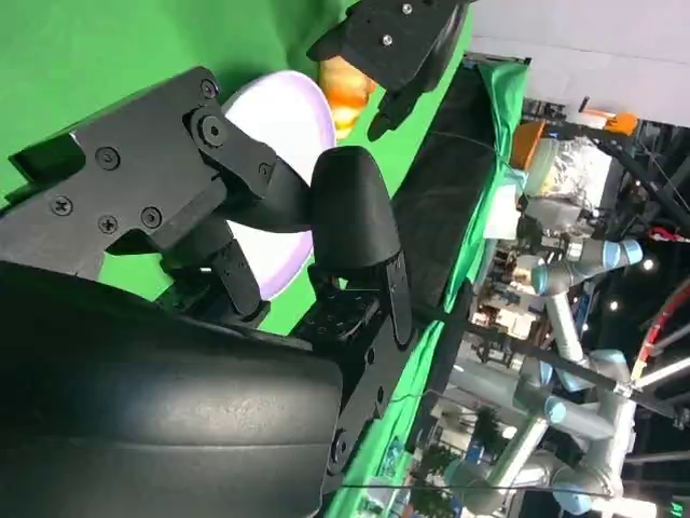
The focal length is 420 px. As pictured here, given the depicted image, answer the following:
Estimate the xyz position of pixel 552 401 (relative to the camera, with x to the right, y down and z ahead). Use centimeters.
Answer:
(59.9, 41.9, 120.5)

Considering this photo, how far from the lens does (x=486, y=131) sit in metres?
1.105

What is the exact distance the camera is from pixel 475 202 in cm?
105.8

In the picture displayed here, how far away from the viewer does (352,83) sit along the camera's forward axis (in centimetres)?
38.9

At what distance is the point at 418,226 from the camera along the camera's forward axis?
1052mm

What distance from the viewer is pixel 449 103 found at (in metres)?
1.139

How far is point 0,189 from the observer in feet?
0.638

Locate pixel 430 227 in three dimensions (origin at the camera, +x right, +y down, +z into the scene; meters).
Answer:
(0.213, -0.074, 1.046)

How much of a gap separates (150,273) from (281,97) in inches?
6.72

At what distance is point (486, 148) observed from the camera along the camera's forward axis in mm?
1095

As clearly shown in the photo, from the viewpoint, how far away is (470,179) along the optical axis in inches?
42.54

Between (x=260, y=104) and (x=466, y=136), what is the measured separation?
909 mm

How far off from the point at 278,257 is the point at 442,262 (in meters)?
0.696

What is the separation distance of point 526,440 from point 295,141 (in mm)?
1187

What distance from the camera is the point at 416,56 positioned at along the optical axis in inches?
11.19

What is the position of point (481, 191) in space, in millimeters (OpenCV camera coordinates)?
(348, -166, 1071)

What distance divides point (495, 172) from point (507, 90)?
206 mm
